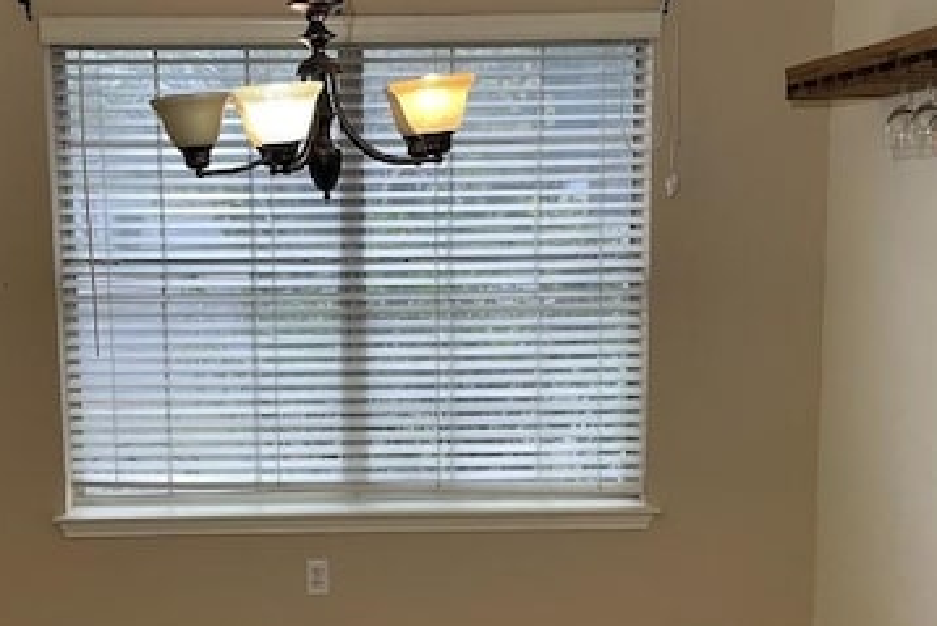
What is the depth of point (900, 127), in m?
3.381
